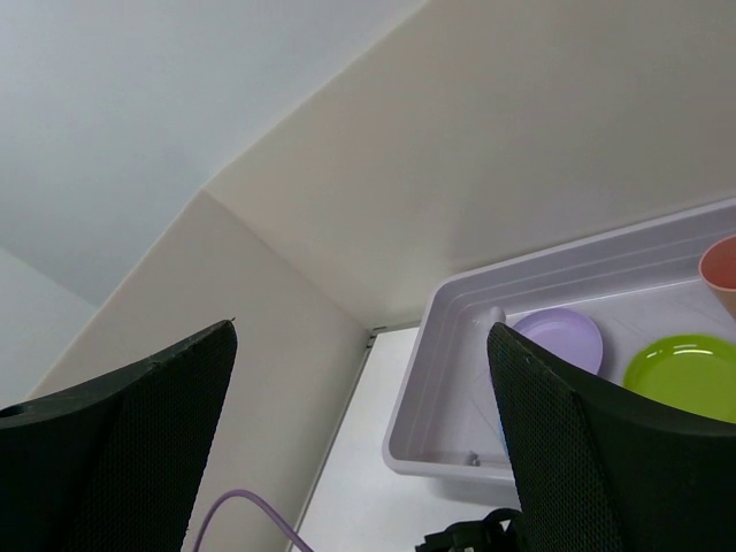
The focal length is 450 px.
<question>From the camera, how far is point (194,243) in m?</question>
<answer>0.950</answer>
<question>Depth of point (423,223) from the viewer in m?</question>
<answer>0.847</answer>
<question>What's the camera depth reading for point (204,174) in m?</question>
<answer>0.995</answer>
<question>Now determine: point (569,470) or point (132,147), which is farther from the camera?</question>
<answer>point (132,147)</answer>
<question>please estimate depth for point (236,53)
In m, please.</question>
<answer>0.735</answer>
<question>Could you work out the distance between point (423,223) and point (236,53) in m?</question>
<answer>0.431</answer>
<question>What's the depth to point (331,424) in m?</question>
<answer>1.085</answer>
